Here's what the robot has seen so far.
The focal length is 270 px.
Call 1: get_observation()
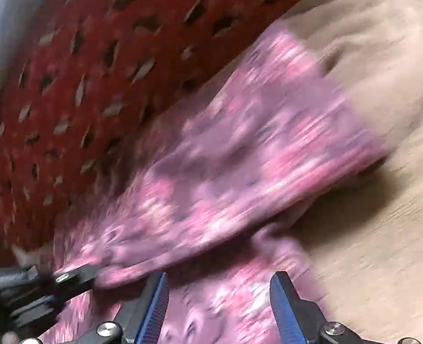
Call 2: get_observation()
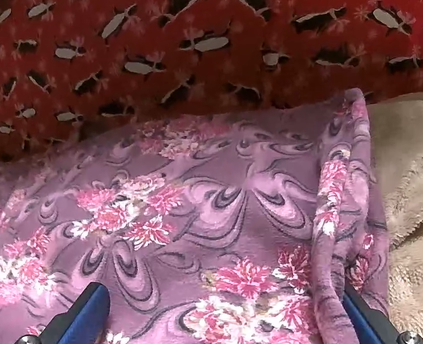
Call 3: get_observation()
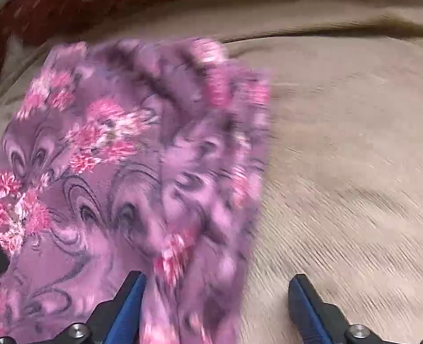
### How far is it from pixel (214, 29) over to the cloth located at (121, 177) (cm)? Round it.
20

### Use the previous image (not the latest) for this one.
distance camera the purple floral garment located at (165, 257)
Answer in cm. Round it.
11

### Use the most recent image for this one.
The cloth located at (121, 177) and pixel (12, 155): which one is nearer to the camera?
cloth located at (121, 177)

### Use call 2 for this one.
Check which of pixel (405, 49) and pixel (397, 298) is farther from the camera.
pixel (405, 49)

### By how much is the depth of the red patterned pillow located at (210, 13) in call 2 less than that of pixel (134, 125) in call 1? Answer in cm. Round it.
18

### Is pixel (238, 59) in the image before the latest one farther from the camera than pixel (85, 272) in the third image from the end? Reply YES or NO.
YES

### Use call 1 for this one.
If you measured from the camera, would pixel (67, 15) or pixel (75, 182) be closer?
pixel (67, 15)

